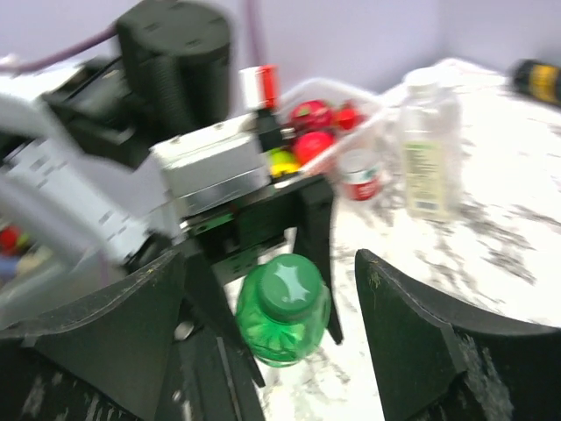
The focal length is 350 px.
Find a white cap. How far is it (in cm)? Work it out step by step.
Location: (422, 81)
Edges: (406, 85), (437, 79)
Apparent size = sqrt((437 - 406)^2 + (85 - 79)^2) = 32 px
Physical size ≈ 3.5 cm
Distance from the camera = focal length * physical size / apparent size = 350 * 3.5 / 32 = 38.3 cm
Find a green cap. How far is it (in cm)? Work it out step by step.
Location: (291, 284)
Edges: (274, 319), (304, 257)
Apparent size = sqrt((304 - 274)^2 + (319 - 257)^2) = 69 px
Physical size ≈ 3.2 cm
Distance from the camera = focal length * physical size / apparent size = 350 * 3.2 / 69 = 16.2 cm
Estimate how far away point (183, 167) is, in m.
0.135
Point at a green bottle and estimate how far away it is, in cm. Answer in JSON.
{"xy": [283, 310], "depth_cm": 15.2}
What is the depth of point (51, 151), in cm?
43.4
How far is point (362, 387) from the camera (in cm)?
41.7
